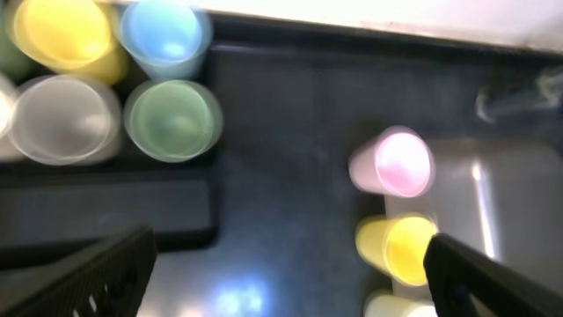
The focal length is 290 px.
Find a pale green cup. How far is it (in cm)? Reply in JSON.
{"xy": [171, 119], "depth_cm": 32.3}
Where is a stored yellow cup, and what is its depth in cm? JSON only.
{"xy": [65, 32], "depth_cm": 28.3}
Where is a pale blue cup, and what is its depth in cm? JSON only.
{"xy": [163, 35], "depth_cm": 31.4}
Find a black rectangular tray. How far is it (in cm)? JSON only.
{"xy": [105, 202], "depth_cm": 32.4}
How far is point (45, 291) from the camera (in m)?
0.065
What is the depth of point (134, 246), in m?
0.092
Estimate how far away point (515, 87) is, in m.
0.483
